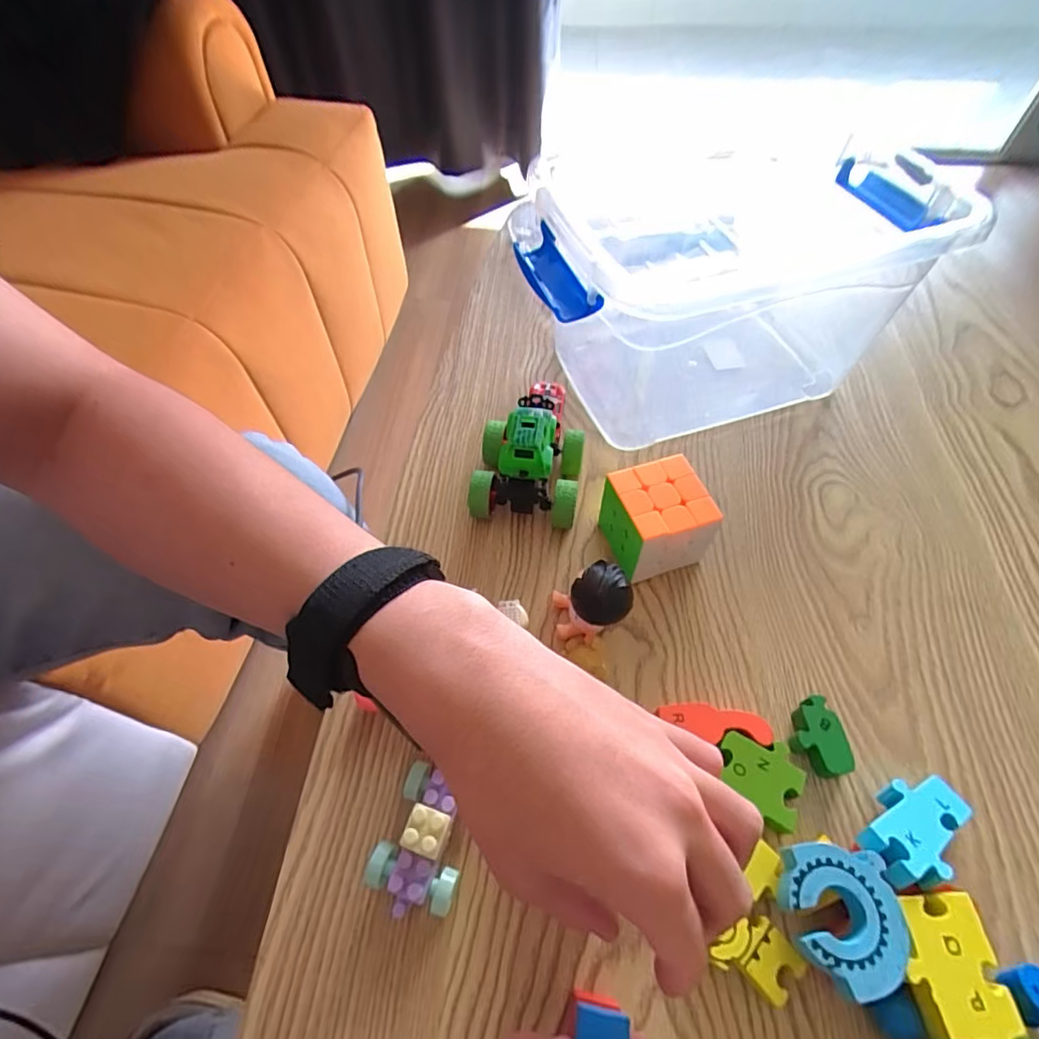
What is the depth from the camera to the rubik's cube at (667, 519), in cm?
36.3
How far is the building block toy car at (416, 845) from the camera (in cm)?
27.3
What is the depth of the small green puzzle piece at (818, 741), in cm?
30.5
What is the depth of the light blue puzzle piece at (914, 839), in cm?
26.7
